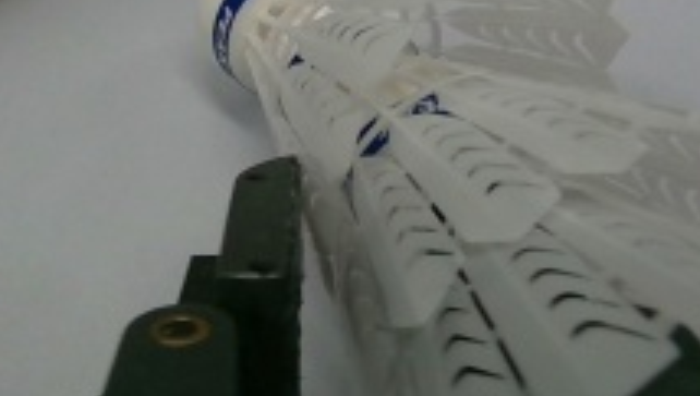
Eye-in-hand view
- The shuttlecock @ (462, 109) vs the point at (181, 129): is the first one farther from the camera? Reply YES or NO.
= NO
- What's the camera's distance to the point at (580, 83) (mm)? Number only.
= 144
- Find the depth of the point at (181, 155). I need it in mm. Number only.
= 144
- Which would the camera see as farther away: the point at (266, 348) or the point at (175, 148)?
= point at (175, 148)
